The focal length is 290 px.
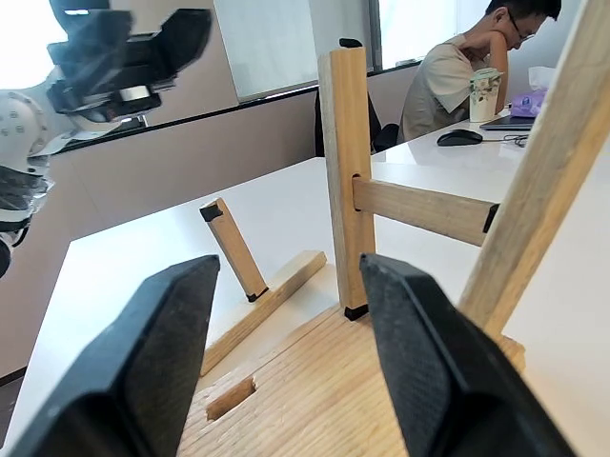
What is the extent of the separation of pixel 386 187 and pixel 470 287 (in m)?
0.08

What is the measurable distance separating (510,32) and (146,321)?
1383 mm

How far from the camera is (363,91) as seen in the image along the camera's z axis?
0.21m

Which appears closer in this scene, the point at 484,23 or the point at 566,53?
the point at 566,53

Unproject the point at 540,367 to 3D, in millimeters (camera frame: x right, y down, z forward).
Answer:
(166, 84, 198)

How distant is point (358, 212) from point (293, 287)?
0.15 m

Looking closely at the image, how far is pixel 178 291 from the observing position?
0.245 feet

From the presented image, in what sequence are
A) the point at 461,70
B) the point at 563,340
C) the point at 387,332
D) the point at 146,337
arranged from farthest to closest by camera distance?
the point at 461,70 → the point at 563,340 → the point at 387,332 → the point at 146,337

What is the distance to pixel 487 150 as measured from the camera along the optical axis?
0.66 m

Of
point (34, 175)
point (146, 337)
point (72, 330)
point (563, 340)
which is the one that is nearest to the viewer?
point (146, 337)

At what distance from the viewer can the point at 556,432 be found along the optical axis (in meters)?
0.04

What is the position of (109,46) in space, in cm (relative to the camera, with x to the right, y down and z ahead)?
(-12.6, -13.2, 19.0)

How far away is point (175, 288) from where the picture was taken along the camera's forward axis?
73mm

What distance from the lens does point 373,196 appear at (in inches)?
8.39

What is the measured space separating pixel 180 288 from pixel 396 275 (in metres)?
0.06

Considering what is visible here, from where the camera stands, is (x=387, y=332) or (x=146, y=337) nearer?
(x=146, y=337)

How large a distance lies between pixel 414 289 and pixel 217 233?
0.762ft

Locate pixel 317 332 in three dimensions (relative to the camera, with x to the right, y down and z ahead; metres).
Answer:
(0.015, 0.075, 0.247)

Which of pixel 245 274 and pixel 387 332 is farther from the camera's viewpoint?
pixel 245 274

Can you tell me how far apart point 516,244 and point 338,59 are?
0.16 meters

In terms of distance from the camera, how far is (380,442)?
16.3 cm

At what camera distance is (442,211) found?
17.2 centimetres

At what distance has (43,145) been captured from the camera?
0.26 metres
